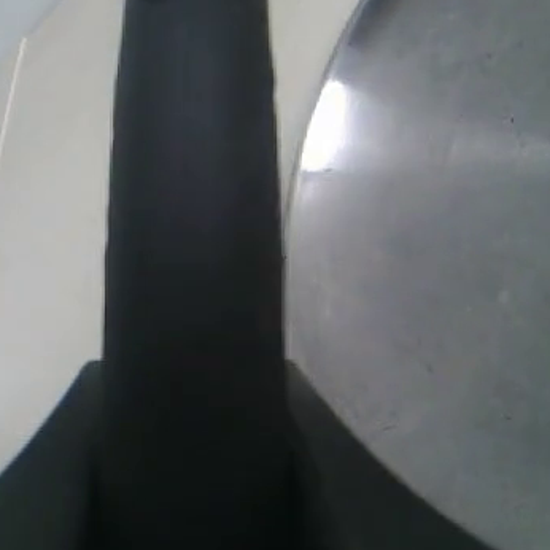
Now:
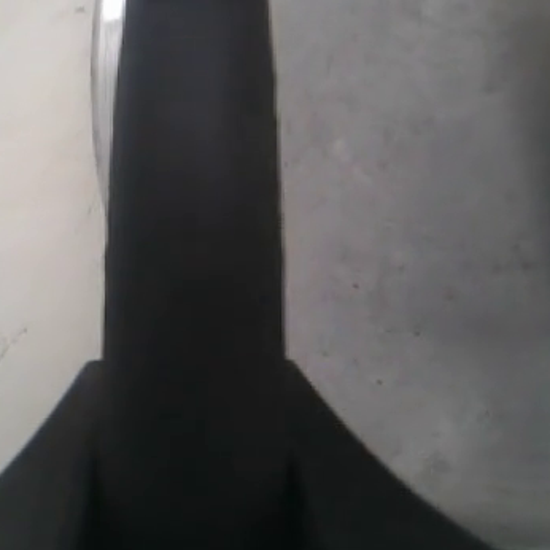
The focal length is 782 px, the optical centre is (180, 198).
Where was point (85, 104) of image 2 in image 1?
hidden
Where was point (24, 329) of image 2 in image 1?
hidden
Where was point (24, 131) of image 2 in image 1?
hidden
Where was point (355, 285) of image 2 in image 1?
[507, 416]
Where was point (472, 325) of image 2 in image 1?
out of view
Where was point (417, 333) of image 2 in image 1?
out of view
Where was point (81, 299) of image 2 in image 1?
hidden
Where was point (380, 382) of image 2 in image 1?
[523, 502]
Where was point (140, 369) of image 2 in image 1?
on the gripper
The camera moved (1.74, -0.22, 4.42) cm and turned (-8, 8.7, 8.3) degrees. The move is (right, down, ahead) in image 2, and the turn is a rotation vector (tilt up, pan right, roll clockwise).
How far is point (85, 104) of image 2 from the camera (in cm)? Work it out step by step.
In image 1: hidden, so can't triangulate
Depth by eye: about 25.4 cm
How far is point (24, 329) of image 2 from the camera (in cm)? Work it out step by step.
In image 1: hidden, so can't triangulate
Depth by eye: about 27.6 cm
